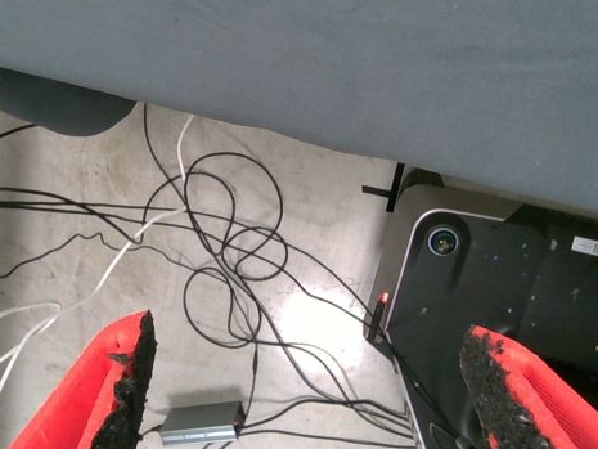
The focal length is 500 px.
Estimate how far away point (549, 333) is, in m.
0.893
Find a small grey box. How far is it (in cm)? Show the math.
Position in the image: (205, 422)
Edge pixels: (162, 425), (242, 420)
Apparent span = sqrt((242 - 162)^2 + (425 - 420)^2) = 80 px
Physical span: about 22.5 cm
Distance from the camera = focal length * physical span / apparent span = 500 * 22.5 / 80 = 140.6 cm
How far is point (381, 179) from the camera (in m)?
1.164
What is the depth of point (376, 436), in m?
1.362
